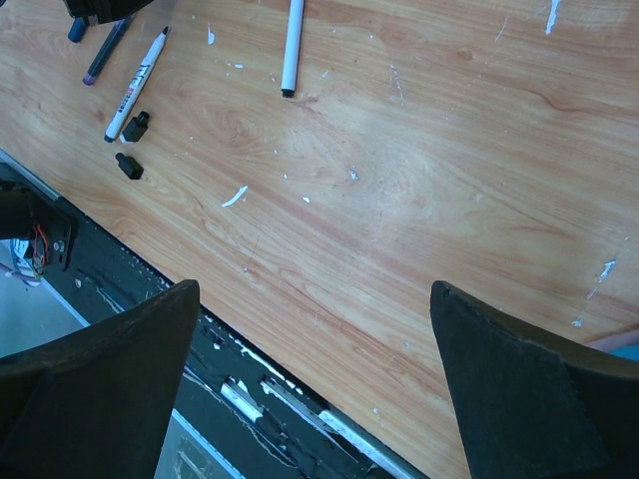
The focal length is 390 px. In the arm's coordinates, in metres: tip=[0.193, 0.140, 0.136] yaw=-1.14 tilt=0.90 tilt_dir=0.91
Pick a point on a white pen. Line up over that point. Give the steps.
White pen: pixel (150, 60)
Spot straight below the gripper: (402, 250)
Error right in the picture ~ -0.242 m
Error up in the picture ~ 0.162 m
Picture right, in the arm's axes = (cos(yaw), sin(yaw)) = (cos(-1.14), sin(-1.14)) = (0.418, -0.909)
Picture up, in the arm's axes = (-sin(yaw), cos(yaw)) = (0.909, 0.418)
Move = error right * picture right + error up * picture up = -0.242 * (0.418, -0.909) + 0.162 * (0.909, 0.418) = (0.046, 0.288) m
Goal = tip + move = (0.193, 0.140) + (0.046, 0.288) = (0.239, 0.428) m
Length of the move = sqrt(0.046**2 + 0.288**2) = 0.292 m
Lined up before moving (within 0.02 m)? 0.292 >= 0.02, so no
